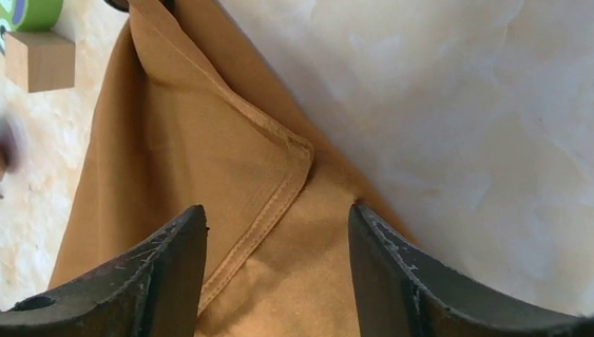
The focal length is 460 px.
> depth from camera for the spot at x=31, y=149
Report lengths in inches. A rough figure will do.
I'd estimate 12 in.
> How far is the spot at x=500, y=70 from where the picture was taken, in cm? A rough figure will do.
Roughly 12 cm from the viewpoint.
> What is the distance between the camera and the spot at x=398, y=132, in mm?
Looks like 142 mm.
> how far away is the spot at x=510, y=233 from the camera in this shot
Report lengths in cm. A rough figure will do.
Estimated at 13 cm.
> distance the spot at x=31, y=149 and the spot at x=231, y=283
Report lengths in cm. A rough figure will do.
approx 19 cm
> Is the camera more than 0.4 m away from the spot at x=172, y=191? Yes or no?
No.
